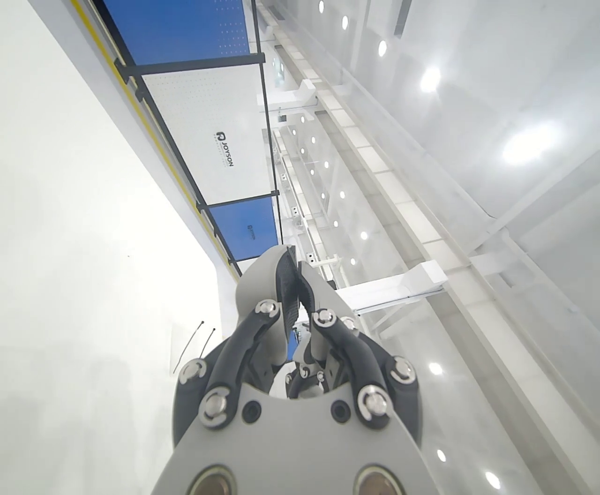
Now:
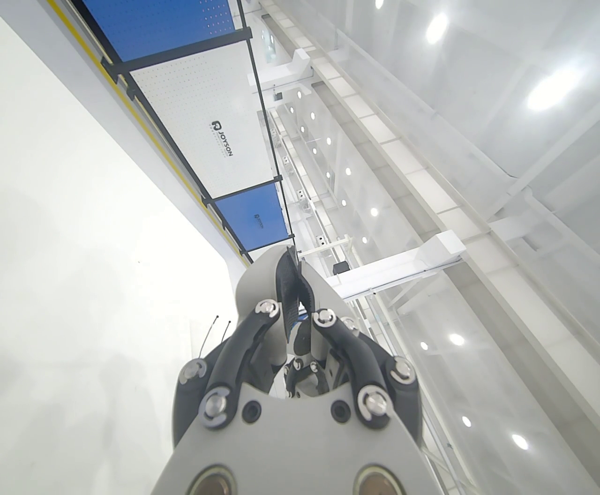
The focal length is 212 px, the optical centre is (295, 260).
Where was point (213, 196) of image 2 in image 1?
[208, 202]
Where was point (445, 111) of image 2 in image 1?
[435, 151]
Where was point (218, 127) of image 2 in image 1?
[222, 138]
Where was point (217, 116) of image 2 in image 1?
[223, 128]
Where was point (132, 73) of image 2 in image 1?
[144, 77]
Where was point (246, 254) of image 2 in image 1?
[234, 263]
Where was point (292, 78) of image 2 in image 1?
[297, 103]
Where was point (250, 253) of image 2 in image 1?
[239, 263]
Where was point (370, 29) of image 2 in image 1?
[373, 70]
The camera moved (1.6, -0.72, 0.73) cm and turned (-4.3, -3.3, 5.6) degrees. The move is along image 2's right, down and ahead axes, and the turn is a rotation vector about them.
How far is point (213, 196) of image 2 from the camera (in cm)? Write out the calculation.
In image 1: (208, 202)
Lens distortion: small
Corrected for the turn = (208, 202) rotated by (4.3, 3.3, -5.6) degrees = (214, 194)
Shift in y = 194 - 196 = -2 px, too small to triangulate
Estimated depth: about 258.2 cm
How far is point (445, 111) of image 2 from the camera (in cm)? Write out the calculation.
In image 1: (435, 151)
Lens distortion: small
Corrected for the turn = (435, 151) rotated by (4.3, 3.3, -5.6) degrees = (447, 110)
Shift in x = 447 - 445 = 2 px, too small to triangulate
Estimated depth: about 311.4 cm
